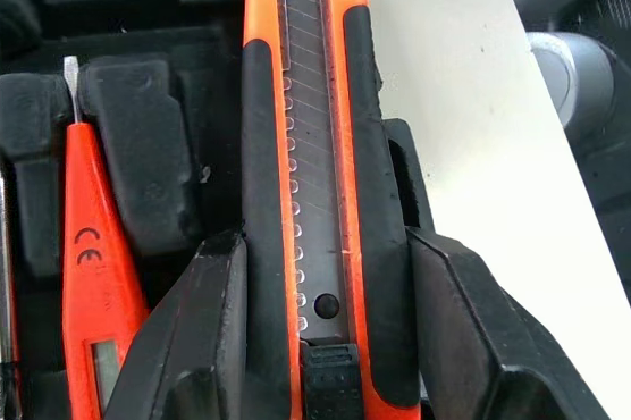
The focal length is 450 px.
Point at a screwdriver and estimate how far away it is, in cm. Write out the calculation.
Pixel: (103, 303)
Endpoints: (64, 265), (133, 265)
Apparent size = 133 − 64 = 69 px
True size ≈ 1.4 cm
Distance = focal length × true size / apparent size = 450 × 1.4 / 69 = 9.1 cm
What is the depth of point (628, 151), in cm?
28.2
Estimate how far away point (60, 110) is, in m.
0.105
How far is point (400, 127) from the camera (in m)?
0.117
